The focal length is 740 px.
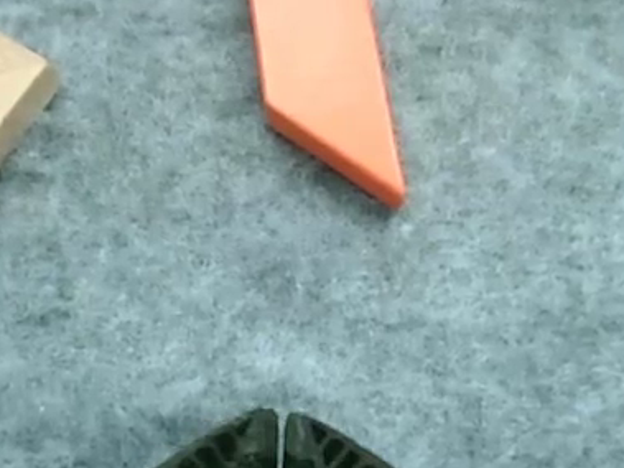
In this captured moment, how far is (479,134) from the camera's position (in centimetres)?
16.1

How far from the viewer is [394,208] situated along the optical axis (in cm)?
15.5

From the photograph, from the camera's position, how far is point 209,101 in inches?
6.53

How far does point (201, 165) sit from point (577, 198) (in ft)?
0.260

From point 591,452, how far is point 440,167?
65 millimetres

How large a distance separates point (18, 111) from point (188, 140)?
0.115ft

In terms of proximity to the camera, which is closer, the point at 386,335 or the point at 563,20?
the point at 386,335

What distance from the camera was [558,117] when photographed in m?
0.161

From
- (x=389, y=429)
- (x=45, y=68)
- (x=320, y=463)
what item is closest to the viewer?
(x=320, y=463)

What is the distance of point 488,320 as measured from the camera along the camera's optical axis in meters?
0.146

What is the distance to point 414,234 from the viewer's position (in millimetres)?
153

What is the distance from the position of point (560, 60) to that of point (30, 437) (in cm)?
13.6

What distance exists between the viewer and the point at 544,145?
0.159 metres

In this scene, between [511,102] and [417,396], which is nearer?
[417,396]

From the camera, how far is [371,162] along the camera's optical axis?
150 mm

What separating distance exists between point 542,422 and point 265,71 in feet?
0.295

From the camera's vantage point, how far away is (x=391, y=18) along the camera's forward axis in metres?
0.171

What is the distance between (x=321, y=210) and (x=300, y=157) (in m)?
0.013

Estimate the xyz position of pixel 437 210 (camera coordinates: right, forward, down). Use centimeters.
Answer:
(2.6, 15.5, -0.5)

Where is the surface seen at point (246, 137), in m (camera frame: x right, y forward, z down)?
(-0.014, 0.163, -0.021)

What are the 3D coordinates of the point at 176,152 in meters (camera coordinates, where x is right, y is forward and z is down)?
(-0.029, 0.162, -0.017)

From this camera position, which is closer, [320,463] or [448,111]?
[320,463]

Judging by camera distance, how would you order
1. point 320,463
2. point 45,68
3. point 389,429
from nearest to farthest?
point 320,463 < point 389,429 < point 45,68
